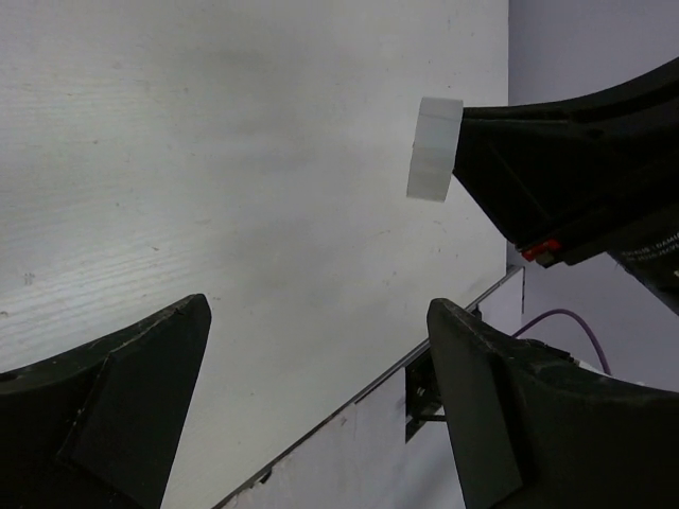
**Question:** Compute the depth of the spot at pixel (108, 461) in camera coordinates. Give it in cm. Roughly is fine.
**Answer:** ~8 centimeters

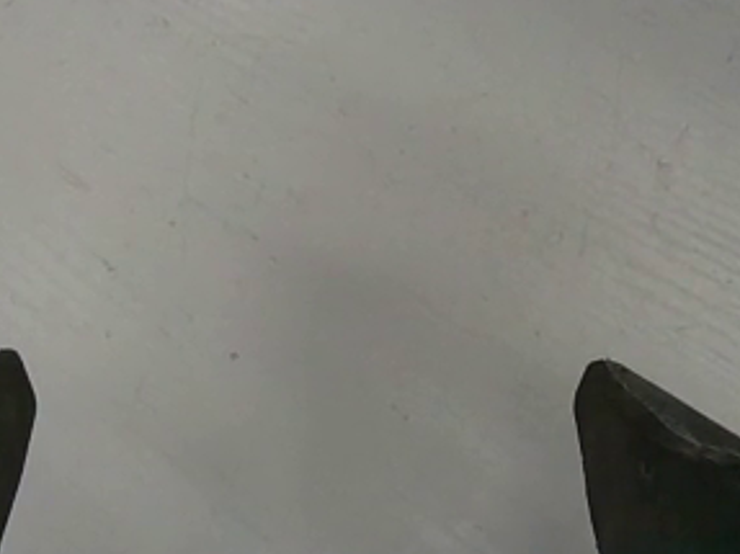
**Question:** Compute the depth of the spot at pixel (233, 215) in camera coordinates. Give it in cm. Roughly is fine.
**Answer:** ~23 centimeters

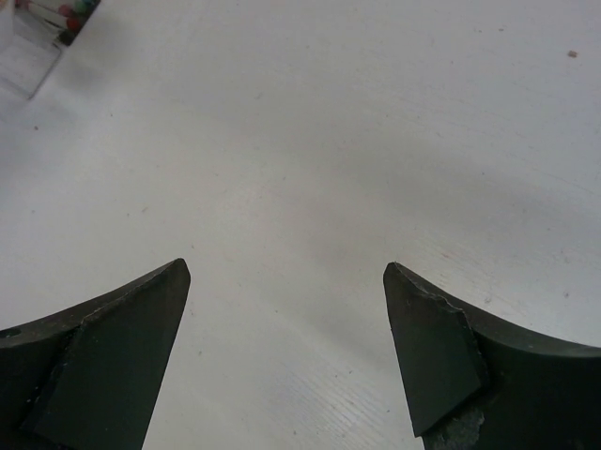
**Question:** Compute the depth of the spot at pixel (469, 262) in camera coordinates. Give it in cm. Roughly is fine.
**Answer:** ~26 centimeters

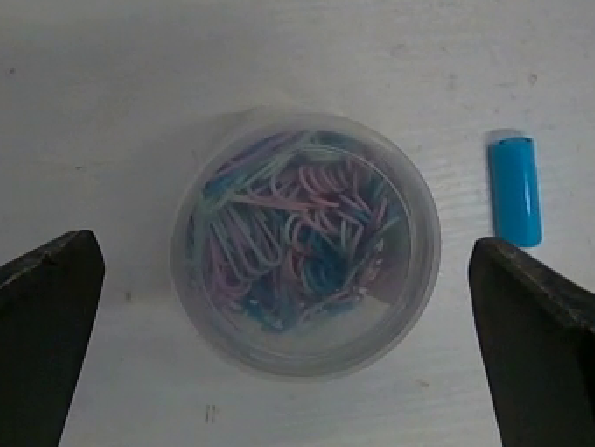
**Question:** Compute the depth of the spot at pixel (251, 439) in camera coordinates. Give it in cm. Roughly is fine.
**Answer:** ~22 centimeters

